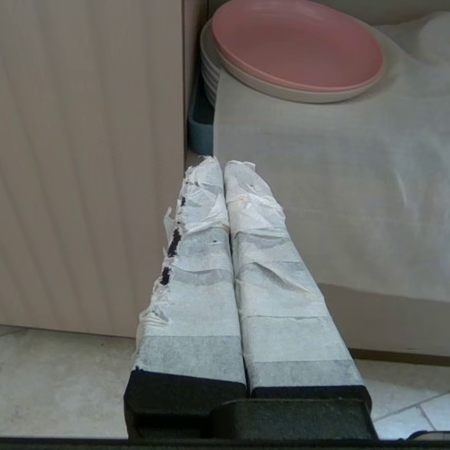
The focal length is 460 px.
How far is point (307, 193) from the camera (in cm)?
51.4
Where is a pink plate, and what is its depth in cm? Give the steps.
Position in the image: (297, 43)
Edges: (212, 23), (383, 64)
Size in the image = sqrt((383 - 212)**2 + (64 - 23)**2) = 176 px
Real size ~ 20.1 cm
Depth = focal length * real size / size in the image = 460 * 20.1 / 176 = 52.5 cm
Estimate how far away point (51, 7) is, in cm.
37.9
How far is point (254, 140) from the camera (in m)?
0.494
